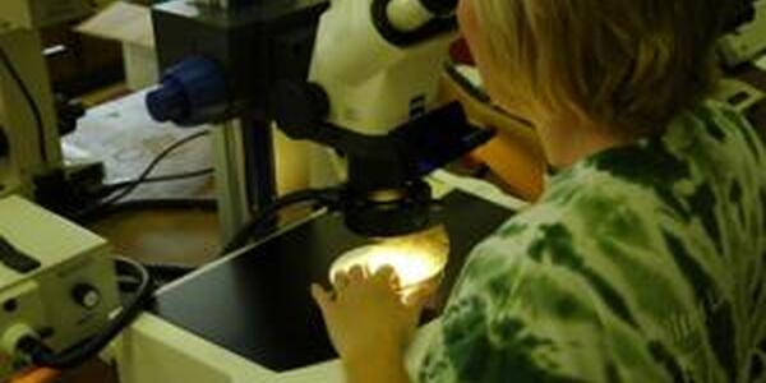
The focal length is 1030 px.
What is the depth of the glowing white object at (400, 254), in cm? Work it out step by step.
Opposite edges: (328, 277), (450, 251)
True size ≈ 13.2 cm
Size in pixels = sqrt((450 - 328)^2 + (277 - 251)^2) = 125 px
Distance from the camera = focal length * true size / size in pixels = 1030 * 13.2 / 125 = 108.8 cm
